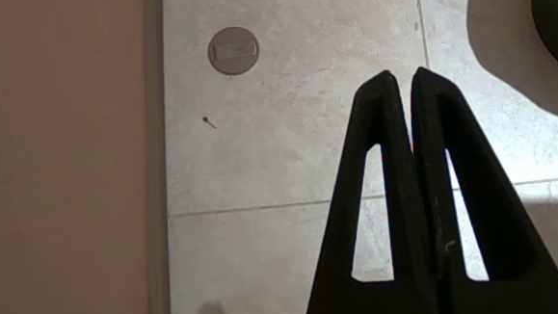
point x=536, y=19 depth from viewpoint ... 692 millimetres
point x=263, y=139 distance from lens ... 696 millimetres
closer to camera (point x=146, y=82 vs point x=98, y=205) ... point x=98, y=205
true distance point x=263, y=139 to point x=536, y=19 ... 343 millimetres
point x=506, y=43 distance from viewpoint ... 697 millimetres
